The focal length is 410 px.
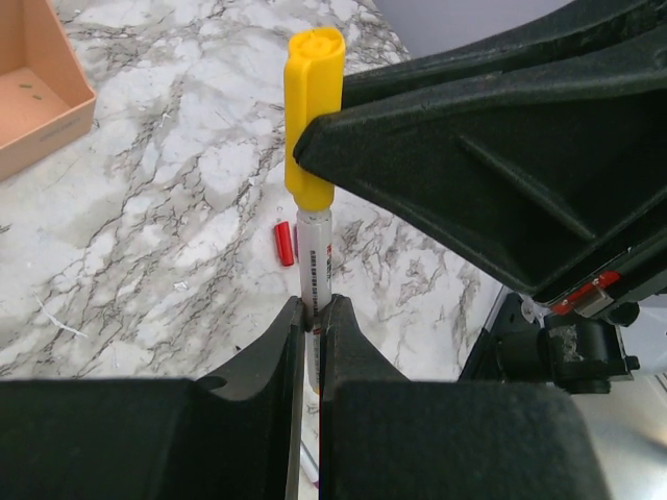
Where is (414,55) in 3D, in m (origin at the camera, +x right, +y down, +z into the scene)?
(0.120, -0.313, 0.636)

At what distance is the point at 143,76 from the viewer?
1.155 ft

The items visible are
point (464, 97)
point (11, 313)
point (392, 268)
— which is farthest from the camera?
point (392, 268)

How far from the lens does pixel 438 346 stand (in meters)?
0.46

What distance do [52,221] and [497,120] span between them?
0.30 metres

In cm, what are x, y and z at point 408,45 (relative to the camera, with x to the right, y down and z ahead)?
(11.0, -32.7, 63.2)

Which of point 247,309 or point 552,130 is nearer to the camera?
point 552,130

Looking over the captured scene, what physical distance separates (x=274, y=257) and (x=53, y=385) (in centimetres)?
34.1

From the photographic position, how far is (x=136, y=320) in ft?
0.96

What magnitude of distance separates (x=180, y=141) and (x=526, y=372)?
1.436 feet

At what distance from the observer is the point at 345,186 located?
0.10 metres

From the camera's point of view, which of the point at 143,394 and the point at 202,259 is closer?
the point at 143,394

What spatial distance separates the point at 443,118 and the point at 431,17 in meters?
0.61

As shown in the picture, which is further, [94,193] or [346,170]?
[94,193]

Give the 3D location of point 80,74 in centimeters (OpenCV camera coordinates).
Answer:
(-17.4, -12.3, 27.4)

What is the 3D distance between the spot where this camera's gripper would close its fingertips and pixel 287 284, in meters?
0.23

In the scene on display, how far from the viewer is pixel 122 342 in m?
0.28

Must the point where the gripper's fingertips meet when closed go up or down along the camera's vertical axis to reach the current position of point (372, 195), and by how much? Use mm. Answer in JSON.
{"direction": "up", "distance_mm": 33}

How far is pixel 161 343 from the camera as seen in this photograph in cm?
29.8

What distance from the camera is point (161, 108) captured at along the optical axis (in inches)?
13.89

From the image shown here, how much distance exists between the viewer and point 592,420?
59.1 centimetres

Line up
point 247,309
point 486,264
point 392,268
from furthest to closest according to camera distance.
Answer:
point 392,268, point 247,309, point 486,264

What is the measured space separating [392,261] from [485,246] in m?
0.34

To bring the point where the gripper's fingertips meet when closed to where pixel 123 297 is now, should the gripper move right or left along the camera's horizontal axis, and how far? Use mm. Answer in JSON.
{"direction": "left", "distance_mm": 147}

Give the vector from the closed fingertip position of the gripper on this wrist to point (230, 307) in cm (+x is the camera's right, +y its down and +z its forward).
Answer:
(-8.0, 2.5, 18.7)

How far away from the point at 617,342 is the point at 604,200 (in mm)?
361

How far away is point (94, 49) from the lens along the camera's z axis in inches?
13.16
